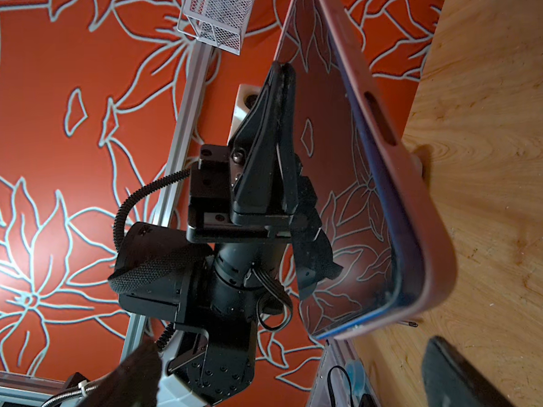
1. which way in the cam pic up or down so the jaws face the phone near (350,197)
Up.
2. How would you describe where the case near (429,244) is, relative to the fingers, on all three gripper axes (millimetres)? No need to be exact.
Right 34 mm, up 39 mm and forward 1 mm.
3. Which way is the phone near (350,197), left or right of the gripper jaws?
Right.
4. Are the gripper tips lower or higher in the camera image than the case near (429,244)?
Lower.
